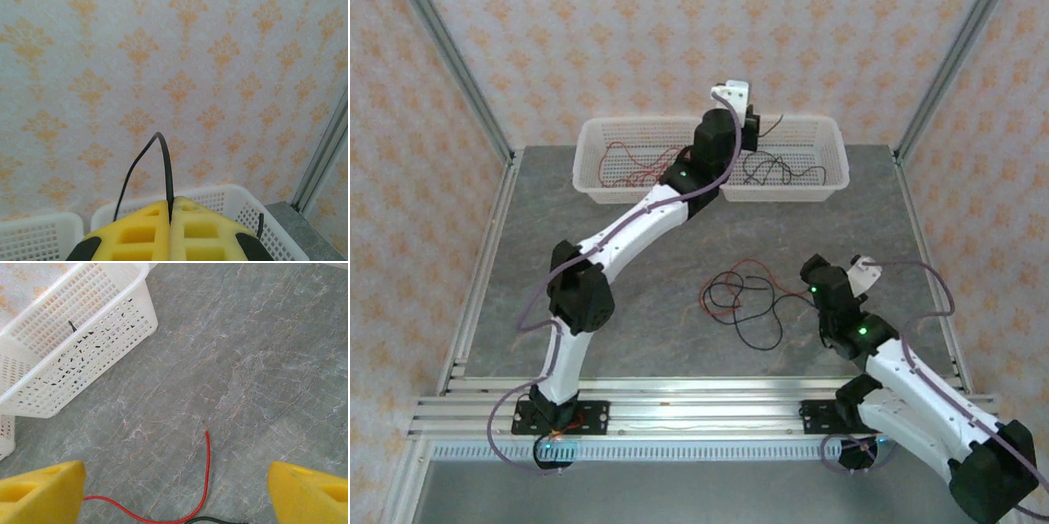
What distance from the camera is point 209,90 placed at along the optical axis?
383 millimetres

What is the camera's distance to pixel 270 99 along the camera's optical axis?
0.438 m

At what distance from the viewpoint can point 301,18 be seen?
371 millimetres

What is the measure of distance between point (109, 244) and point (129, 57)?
29.6 centimetres

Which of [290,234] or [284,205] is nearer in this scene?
[290,234]

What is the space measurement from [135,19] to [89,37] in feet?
0.223

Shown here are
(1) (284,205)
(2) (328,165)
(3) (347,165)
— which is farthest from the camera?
(1) (284,205)

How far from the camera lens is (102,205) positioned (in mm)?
430

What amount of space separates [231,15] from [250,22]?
0.038 m

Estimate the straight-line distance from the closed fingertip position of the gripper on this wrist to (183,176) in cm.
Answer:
37.7

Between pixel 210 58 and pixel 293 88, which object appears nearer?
pixel 210 58

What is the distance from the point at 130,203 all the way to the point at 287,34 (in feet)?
1.435

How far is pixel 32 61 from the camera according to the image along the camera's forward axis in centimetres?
27.9

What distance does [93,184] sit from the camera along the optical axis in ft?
1.313

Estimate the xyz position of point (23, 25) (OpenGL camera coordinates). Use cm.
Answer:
(-18.1, 12.9, -25.9)

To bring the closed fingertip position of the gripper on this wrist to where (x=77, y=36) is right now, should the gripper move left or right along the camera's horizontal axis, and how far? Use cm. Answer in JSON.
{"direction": "left", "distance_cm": 12.5}

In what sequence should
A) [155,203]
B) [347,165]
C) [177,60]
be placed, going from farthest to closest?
[347,165] > [177,60] > [155,203]

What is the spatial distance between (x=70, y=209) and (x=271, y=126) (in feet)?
1.493

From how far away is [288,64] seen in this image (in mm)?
410

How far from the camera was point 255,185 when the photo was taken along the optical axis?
1.837 feet

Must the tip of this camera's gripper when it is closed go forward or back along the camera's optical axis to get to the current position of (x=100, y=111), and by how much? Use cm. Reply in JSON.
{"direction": "forward", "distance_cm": 24.6}

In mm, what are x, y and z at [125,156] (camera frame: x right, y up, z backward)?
(-85, -47, -393)

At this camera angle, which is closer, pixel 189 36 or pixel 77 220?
pixel 189 36

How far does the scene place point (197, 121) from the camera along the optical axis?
408 mm

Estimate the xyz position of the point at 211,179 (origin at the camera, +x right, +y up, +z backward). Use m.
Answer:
(0.094, -0.112, -0.496)

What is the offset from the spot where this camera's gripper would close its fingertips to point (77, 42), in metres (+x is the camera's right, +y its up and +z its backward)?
(-0.127, 0.154, -0.192)

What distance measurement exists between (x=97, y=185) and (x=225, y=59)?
1.074ft
